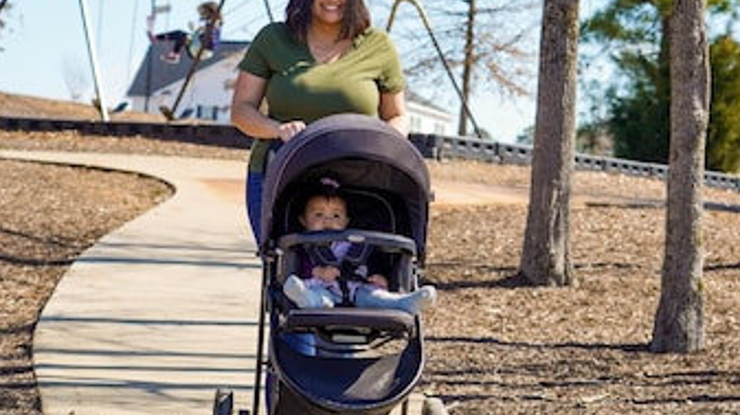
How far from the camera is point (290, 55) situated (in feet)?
21.2

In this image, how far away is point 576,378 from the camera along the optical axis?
9.11 m

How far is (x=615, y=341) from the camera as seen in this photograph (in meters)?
10.5

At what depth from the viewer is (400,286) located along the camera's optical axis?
6.09m

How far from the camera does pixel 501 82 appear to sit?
1357 inches

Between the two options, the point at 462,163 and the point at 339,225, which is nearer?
the point at 339,225

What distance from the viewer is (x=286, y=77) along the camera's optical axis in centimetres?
643

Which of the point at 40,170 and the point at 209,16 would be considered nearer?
the point at 40,170

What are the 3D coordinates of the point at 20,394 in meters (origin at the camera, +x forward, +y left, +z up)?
(8.02, 1.74, -0.93)

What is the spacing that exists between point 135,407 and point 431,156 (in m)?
17.5

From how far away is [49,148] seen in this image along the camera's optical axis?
2420cm

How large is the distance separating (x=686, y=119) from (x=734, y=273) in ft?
11.7

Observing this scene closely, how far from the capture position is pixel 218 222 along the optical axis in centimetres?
1638

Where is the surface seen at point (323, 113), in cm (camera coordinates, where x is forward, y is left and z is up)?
(636, 19, 38)

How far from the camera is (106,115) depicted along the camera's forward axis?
2782 centimetres

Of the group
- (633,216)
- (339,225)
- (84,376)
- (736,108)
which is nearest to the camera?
(339,225)

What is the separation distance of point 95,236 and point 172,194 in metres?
3.44

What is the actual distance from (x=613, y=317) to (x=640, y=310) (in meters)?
0.34

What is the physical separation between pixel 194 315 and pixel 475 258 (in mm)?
3693

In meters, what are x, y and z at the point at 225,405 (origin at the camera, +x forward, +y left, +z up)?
(6.28, 0.57, -0.78)

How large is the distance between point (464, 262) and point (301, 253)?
770 centimetres

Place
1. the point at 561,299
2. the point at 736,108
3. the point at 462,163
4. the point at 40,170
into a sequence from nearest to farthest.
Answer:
the point at 561,299, the point at 40,170, the point at 462,163, the point at 736,108
